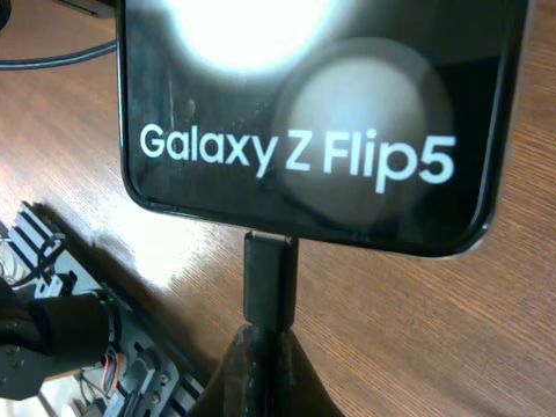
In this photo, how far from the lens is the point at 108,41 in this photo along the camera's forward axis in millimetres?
425

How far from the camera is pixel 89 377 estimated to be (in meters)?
0.324

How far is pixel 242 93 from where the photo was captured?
6.4 centimetres

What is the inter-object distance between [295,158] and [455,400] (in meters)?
0.230

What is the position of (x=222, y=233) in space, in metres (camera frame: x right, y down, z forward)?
(-0.047, 0.021, 0.319)

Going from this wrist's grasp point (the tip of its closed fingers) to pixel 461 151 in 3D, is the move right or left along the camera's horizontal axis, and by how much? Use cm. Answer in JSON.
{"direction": "right", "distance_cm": 2.8}

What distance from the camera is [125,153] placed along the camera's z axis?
0.077m

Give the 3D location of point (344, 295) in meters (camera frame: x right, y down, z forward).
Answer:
(0.047, 0.061, 0.265)

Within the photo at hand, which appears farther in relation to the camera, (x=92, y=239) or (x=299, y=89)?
(x=92, y=239)

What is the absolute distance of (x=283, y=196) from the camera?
65mm

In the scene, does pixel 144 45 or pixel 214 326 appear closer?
pixel 144 45

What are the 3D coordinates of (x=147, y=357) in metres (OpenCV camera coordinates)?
(-0.103, 0.118, 0.294)

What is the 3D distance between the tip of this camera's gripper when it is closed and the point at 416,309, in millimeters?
176

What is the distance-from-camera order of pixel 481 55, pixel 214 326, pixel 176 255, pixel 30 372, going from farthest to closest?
pixel 176 255, pixel 214 326, pixel 30 372, pixel 481 55

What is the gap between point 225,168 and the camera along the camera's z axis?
0.225 feet

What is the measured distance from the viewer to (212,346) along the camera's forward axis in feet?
1.022

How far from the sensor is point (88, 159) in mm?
417

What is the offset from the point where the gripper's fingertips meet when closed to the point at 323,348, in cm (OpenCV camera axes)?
(3.4, 6.5, 17.3)

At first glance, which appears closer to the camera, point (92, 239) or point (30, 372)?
point (30, 372)

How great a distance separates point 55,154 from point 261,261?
0.461 m

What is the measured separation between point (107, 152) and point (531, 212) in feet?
1.263

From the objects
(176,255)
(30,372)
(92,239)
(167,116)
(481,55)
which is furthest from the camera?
(92,239)

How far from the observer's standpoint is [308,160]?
0.203 ft

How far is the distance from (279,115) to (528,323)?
0.223 m

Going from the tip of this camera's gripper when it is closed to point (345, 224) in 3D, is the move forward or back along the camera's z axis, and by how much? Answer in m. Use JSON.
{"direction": "back", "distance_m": 0.034}

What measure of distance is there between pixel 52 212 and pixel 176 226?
0.196 m
